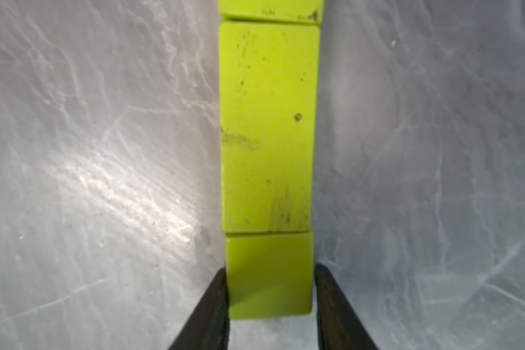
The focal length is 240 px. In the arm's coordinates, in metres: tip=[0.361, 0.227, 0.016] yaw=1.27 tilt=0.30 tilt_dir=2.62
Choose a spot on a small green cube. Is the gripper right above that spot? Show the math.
Small green cube: pixel (269, 254)
Where the gripper would land: (275, 280)
Gap right in the picture ≈ -0.003 m
Gap up in the picture ≈ 0.018 m
Picture right, in the arm's axes = (cos(yaw), sin(yaw)) = (cos(1.27), sin(1.27)) = (0.296, 0.955)
Picture up, in the arm's axes = (-sin(yaw), cos(yaw)) = (-0.955, 0.296)
Move = gap right × picture right + gap up × picture up = -0.003 × (0.296, 0.955) + 0.018 × (-0.955, 0.296) = (-0.018, 0.002) m
New position = tip + move = (0.361, 0.227) + (-0.018, 0.002) = (0.343, 0.229) m
Distance to move = √((-0.018)² + 0.002²) = 0.018 m
Lined up (within 0.02 m)? 0.018 < 0.02, so yes
